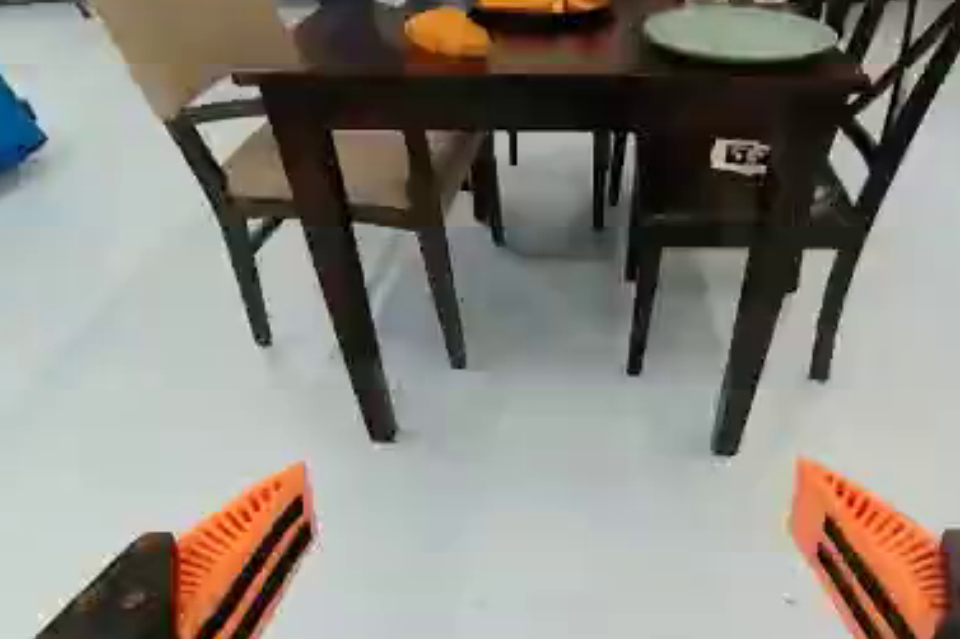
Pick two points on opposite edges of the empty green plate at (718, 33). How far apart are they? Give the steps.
True size: about 25.8 cm
Opposite edges: (642, 29), (838, 41)
Size in the image = sqrt((838 - 642)^2 + (41 - 29)^2) = 196 px
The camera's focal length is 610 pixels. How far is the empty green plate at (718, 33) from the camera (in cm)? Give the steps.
Depth = focal length * true size / size in the image = 610 * 25.8 / 196 = 80.3 cm
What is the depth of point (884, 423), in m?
1.258
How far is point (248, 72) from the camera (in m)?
0.754
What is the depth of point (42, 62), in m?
3.211
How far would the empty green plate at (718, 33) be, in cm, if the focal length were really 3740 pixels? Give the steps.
Depth = focal length * true size / size in the image = 3740 * 25.8 / 196 = 492.3 cm
